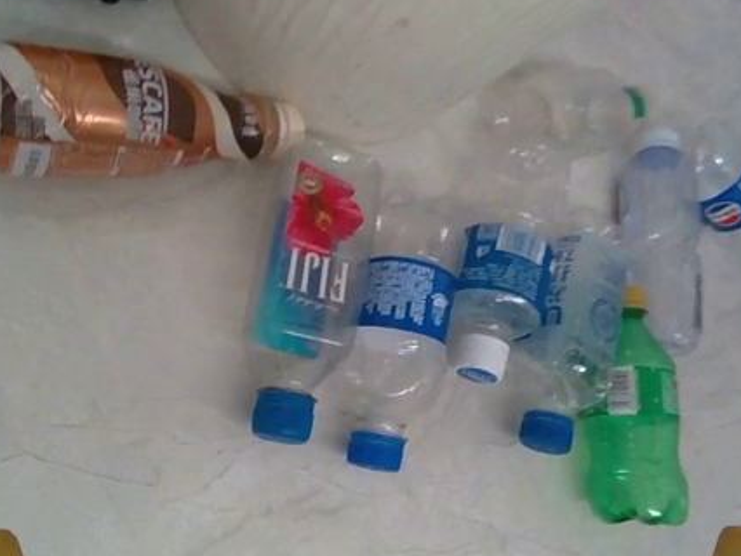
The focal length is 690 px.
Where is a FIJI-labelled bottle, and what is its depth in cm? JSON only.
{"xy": [307, 301], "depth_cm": 33.9}
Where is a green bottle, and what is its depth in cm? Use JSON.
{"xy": [635, 475], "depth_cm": 42.8}
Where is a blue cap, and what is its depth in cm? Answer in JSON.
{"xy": [284, 410], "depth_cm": 33.5}
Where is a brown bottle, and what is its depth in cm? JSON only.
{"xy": [60, 110], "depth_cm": 29.6}
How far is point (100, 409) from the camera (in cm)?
33.2
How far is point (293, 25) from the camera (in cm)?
34.0
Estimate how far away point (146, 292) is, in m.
0.36
